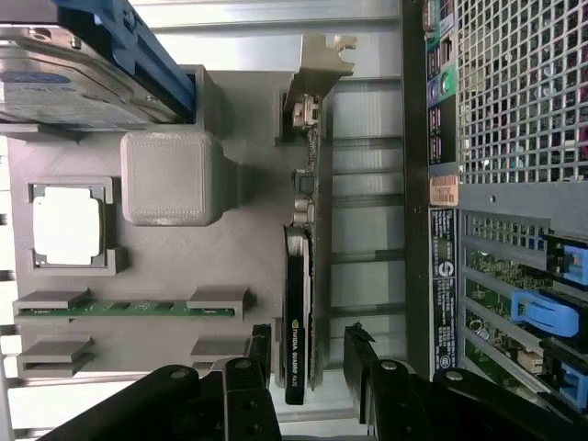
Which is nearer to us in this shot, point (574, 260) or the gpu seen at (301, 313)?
point (574, 260)
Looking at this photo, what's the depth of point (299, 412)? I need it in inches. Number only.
10.4
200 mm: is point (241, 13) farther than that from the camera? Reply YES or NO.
YES
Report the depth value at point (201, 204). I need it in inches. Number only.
4.3
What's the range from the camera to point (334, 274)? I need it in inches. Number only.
10.2
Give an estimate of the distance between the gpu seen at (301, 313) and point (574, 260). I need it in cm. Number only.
11.3
